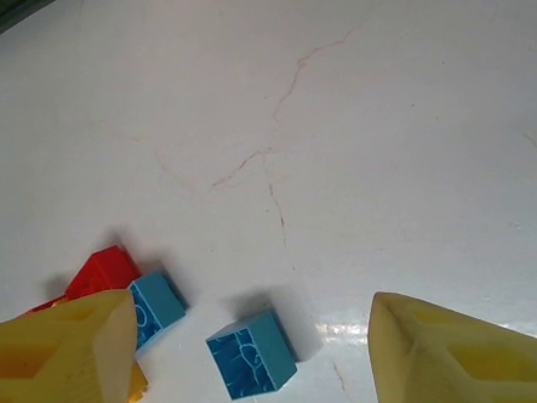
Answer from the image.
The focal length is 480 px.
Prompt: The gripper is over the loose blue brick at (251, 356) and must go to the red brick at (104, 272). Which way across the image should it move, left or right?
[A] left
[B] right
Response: [A]

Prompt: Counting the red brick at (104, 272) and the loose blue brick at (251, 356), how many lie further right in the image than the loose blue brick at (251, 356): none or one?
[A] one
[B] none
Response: [B]

